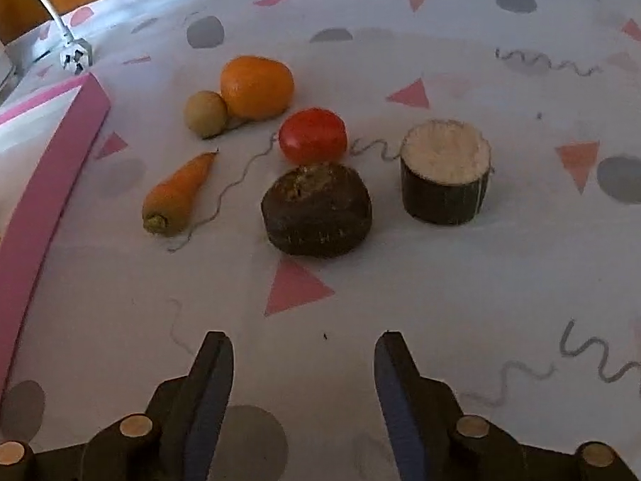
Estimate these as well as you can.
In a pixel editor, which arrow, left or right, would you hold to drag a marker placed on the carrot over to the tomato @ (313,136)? Right.
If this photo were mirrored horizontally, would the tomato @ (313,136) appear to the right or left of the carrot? Left.
